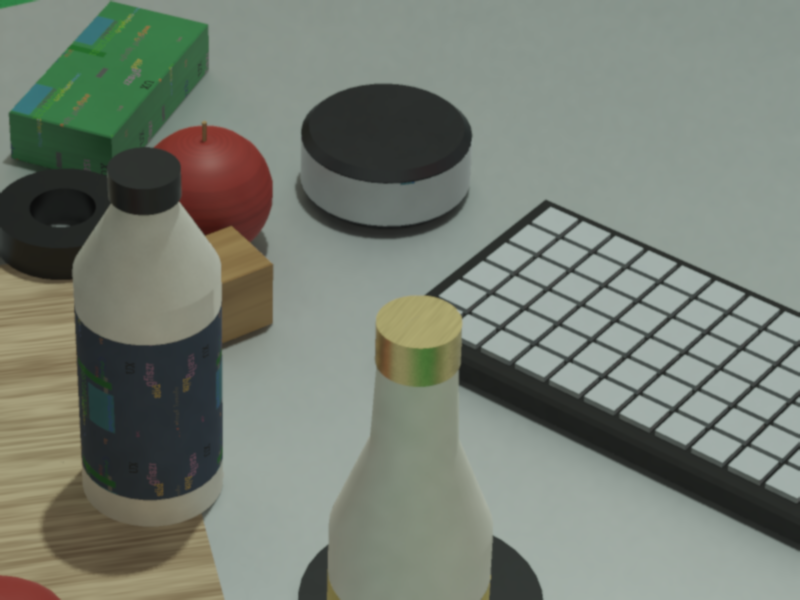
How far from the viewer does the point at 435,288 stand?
4.636ft

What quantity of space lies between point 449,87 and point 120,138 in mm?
188

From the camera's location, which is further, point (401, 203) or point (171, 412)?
point (401, 203)

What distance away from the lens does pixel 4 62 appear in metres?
1.58

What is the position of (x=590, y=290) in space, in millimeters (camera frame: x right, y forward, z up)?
(89, 1410, 4)

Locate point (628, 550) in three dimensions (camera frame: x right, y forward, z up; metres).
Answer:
(0.098, 1.291, -0.108)

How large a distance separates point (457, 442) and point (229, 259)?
0.35 meters

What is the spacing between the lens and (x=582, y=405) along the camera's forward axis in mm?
1347

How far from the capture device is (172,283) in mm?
1224

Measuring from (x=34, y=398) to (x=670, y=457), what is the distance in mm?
288

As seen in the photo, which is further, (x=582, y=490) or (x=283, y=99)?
(x=283, y=99)

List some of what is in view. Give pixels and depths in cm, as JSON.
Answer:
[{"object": "can", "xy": [385, 156], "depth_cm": 146.2}]

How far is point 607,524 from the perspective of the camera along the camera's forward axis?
1304 mm

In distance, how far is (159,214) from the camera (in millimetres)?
1217

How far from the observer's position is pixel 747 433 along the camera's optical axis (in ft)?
4.36

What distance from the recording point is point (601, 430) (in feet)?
4.39

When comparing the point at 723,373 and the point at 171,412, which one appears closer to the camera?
the point at 171,412

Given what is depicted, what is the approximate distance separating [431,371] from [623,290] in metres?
0.39
